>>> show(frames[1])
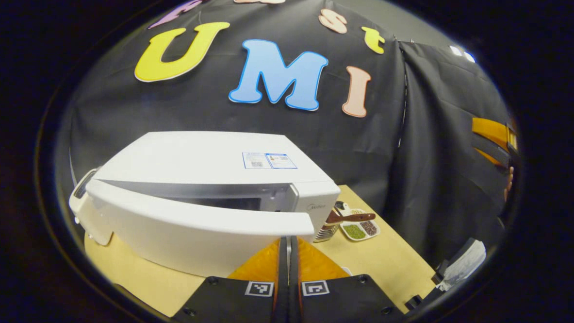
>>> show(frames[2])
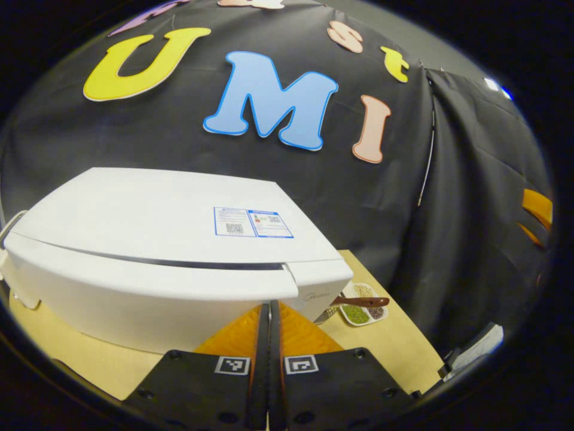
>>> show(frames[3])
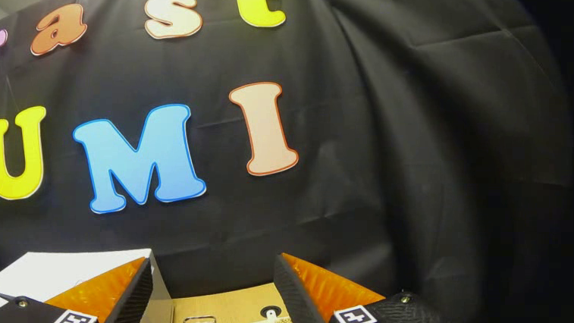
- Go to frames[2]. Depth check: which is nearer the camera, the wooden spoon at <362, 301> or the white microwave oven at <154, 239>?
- The white microwave oven.
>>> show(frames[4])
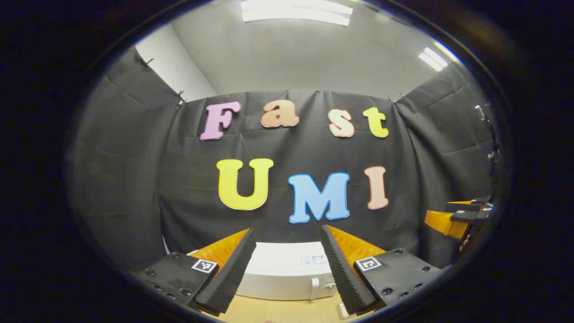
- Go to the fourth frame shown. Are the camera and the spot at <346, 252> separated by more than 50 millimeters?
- Yes.
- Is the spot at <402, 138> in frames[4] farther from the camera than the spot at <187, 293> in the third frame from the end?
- Yes.
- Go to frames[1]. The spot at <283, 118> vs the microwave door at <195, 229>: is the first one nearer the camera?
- No.
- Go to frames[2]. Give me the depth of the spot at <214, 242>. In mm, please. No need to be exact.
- Approximately 173 millimeters.
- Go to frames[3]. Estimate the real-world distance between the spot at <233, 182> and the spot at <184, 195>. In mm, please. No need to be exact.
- Approximately 149 millimeters.
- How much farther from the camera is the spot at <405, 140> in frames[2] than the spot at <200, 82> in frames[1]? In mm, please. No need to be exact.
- 262 millimeters.
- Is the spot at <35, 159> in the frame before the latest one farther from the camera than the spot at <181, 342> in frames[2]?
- Yes.
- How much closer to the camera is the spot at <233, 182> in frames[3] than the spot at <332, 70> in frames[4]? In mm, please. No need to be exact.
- 1016 millimeters.
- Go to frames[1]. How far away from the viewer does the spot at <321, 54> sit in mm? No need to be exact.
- Approximately 499 millimeters.
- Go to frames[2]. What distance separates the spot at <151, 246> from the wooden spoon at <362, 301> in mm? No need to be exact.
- Approximately 324 millimeters.
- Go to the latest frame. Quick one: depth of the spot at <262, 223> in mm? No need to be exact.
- Approximately 716 millimeters.
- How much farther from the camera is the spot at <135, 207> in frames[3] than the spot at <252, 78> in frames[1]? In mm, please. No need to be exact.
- 111 millimeters.
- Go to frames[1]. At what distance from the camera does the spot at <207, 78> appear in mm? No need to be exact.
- Approximately 399 millimeters.
